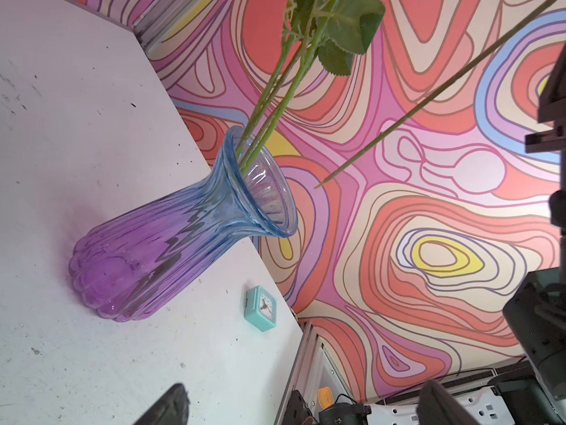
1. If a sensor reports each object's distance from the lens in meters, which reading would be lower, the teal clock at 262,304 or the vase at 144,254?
the vase
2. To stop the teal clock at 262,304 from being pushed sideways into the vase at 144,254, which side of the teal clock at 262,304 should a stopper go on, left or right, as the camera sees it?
left
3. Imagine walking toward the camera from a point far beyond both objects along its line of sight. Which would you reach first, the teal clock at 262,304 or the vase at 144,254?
the teal clock
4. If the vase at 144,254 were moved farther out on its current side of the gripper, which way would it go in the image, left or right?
left
